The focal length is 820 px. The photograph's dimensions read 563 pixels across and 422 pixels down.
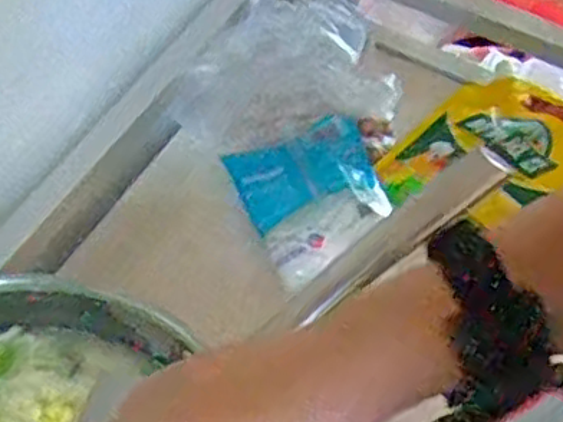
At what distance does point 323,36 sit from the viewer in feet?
2.171

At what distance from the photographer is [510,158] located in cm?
69.9

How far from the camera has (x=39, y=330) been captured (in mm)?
543

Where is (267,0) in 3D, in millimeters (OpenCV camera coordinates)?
(-11, -178, 690)

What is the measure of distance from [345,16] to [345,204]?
164 millimetres

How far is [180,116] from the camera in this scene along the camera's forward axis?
27.73 inches

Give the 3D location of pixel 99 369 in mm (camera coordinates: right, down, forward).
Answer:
(-115, 101, 527)

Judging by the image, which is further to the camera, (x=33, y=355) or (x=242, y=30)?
(x=242, y=30)

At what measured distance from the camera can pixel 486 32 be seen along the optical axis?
0.716 metres

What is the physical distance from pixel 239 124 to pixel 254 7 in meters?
0.099

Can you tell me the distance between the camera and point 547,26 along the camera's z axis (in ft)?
2.249

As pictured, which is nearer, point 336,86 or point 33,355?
point 33,355

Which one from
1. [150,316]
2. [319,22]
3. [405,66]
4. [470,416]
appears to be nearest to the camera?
[470,416]

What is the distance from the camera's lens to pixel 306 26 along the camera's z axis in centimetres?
66.6

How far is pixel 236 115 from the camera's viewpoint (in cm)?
70.1

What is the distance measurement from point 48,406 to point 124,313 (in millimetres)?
76

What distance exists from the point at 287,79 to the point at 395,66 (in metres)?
0.142

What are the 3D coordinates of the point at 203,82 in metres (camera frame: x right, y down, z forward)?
(-0.066, -0.109, 0.693)

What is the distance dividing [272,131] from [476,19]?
204 mm

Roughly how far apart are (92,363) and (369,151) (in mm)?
316

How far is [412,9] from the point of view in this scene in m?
0.731

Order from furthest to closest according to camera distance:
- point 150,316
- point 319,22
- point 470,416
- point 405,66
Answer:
point 405,66
point 319,22
point 150,316
point 470,416

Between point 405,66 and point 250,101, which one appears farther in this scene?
point 405,66
